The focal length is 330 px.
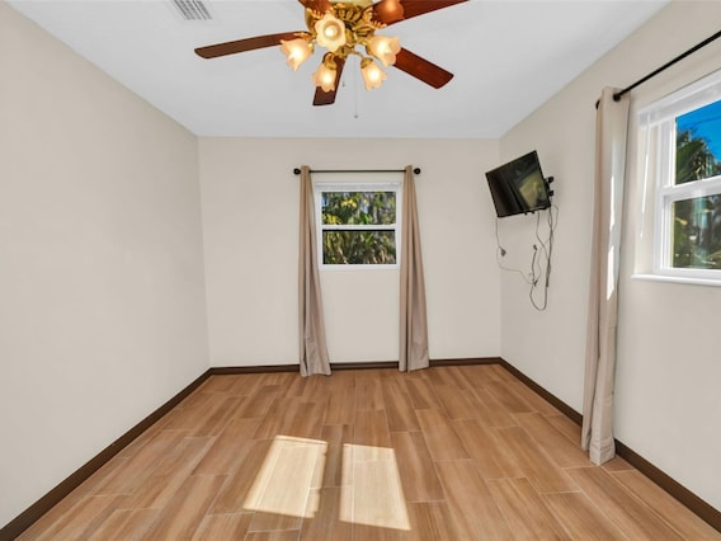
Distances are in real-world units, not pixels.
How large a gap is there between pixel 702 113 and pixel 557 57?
880 mm

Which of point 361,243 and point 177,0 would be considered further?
point 361,243

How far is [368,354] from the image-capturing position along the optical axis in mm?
3640

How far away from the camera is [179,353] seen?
10.0ft

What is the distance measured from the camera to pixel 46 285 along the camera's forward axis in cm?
182

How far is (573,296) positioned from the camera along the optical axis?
2374mm

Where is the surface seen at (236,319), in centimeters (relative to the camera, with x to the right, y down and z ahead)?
(-133, 53, 362)

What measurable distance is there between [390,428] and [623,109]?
250 centimetres

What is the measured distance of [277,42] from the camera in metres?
1.37

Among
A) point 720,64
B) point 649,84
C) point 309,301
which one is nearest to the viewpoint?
point 720,64

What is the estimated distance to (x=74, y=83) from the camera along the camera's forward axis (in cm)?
202

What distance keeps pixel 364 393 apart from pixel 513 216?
2.26m

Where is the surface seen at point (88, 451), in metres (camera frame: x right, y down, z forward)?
(-1.60, 1.07, 2.02)

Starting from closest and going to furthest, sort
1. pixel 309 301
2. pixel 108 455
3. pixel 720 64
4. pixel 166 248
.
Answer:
pixel 720 64, pixel 108 455, pixel 166 248, pixel 309 301

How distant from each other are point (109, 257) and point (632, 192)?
327cm

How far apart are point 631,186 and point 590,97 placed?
0.77 metres

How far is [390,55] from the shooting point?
1306 mm

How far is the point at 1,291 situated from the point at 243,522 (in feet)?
5.09

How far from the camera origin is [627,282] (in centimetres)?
183

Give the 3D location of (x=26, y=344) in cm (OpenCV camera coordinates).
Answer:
(-162, 36, 168)

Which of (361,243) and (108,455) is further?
(361,243)

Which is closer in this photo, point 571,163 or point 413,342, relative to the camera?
point 571,163

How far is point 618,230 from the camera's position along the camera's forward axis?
1.80 metres
